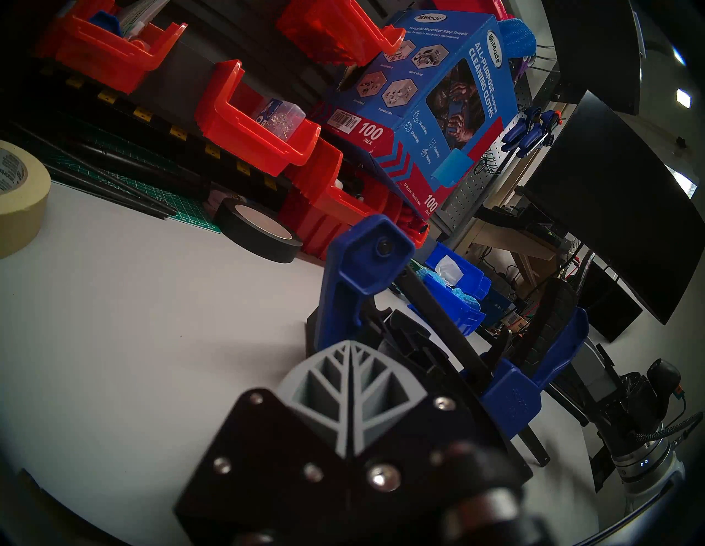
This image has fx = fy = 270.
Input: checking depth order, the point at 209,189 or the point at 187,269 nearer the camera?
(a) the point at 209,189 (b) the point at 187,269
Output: (b)
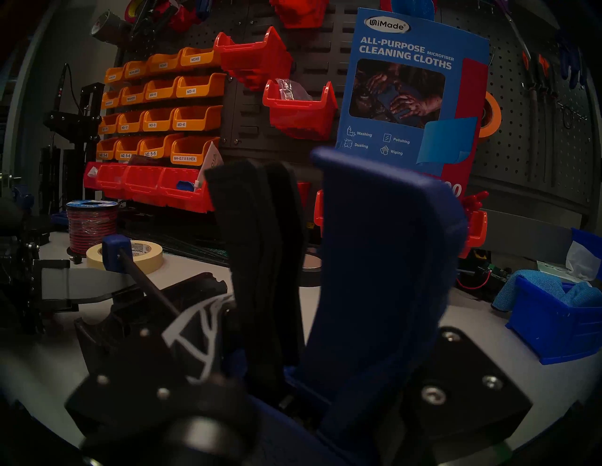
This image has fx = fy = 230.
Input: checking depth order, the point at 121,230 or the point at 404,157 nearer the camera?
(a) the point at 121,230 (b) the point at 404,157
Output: (b)
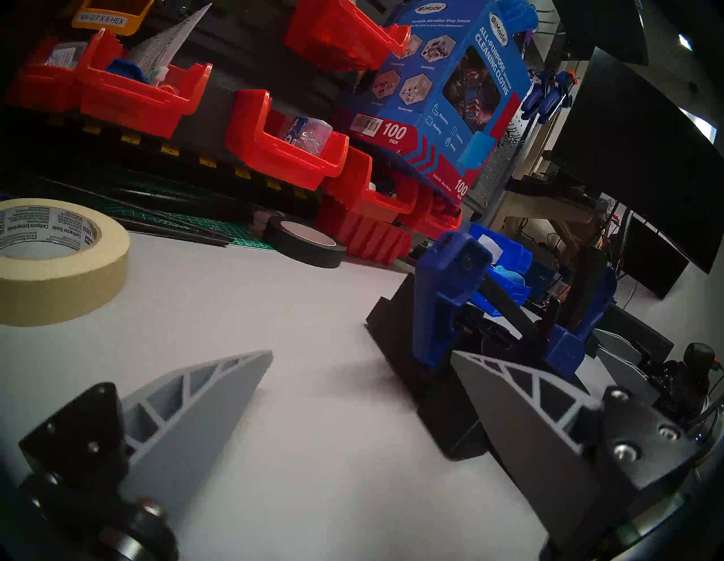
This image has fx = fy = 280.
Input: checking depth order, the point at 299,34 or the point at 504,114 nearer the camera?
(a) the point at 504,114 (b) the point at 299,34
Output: (b)
